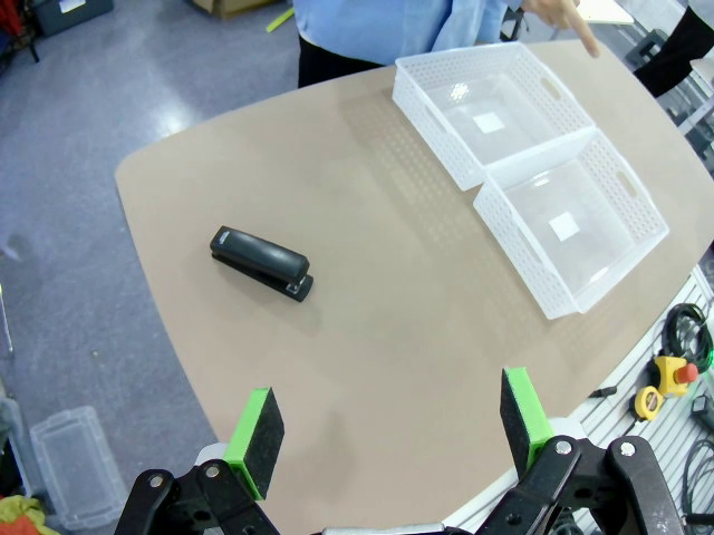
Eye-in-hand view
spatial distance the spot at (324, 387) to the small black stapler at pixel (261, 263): 0.148 metres.
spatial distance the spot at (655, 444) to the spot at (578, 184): 0.539 metres.
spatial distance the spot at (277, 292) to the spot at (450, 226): 0.241 metres.
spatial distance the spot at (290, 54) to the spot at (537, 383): 1.954 metres.
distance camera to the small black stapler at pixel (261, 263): 0.406 metres.
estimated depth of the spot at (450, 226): 0.526 metres.
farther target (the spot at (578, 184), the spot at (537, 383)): The spot at (578, 184).
